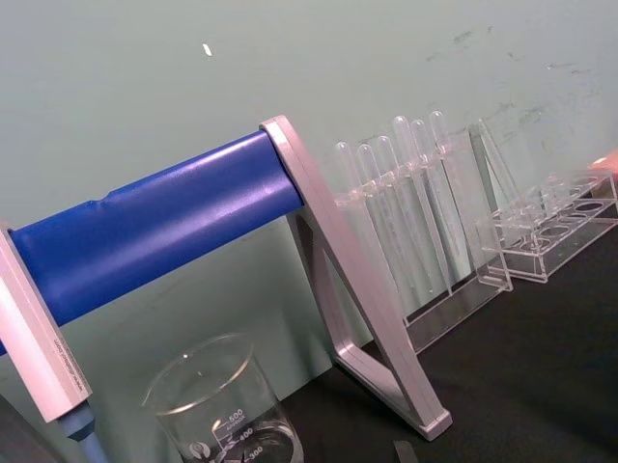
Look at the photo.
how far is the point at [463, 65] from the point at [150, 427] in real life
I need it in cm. 57.8 cm
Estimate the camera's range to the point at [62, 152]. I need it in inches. 12.9 in
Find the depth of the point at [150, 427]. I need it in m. 0.387 m
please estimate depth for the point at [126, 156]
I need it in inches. 14.0 in
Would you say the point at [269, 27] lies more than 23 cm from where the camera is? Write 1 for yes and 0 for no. 1
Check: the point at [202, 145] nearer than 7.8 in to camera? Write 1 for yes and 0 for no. 0
